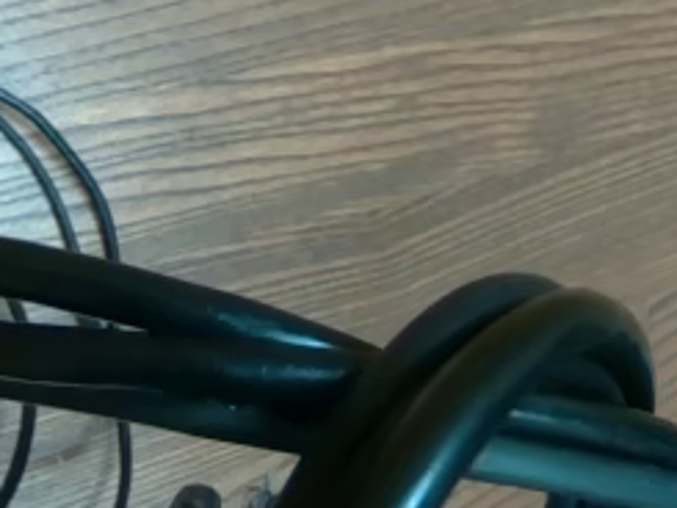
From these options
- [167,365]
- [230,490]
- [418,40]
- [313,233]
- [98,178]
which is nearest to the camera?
[167,365]

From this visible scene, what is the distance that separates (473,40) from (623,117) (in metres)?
0.110

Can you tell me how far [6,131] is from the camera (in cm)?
33.2

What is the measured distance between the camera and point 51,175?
0.342 metres

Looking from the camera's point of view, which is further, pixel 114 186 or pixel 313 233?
pixel 313 233

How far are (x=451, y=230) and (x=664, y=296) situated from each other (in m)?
0.154

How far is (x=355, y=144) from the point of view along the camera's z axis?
0.418 meters

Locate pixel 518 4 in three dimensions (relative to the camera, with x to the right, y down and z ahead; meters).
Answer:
(0.092, -0.131, 0.473)

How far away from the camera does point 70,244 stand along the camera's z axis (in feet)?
1.129

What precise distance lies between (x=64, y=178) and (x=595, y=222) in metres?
0.288

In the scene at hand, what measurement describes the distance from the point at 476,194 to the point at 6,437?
0.818 feet

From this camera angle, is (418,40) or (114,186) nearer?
(114,186)

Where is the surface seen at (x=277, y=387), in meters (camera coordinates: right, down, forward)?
(-0.005, 0.011, 0.072)

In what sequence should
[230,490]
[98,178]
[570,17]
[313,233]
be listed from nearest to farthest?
[98,178] → [230,490] → [313,233] → [570,17]

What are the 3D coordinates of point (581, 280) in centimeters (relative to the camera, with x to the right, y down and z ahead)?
(12.7, 1.3, 49.1)

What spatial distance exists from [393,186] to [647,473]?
34.6cm

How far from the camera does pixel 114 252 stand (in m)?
0.353

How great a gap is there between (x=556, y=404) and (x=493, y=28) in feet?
1.339

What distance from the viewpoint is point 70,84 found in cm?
34.7

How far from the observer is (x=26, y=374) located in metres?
0.071

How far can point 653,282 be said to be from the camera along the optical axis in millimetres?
519

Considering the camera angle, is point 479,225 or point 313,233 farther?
point 479,225

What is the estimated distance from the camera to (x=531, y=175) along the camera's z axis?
474 mm
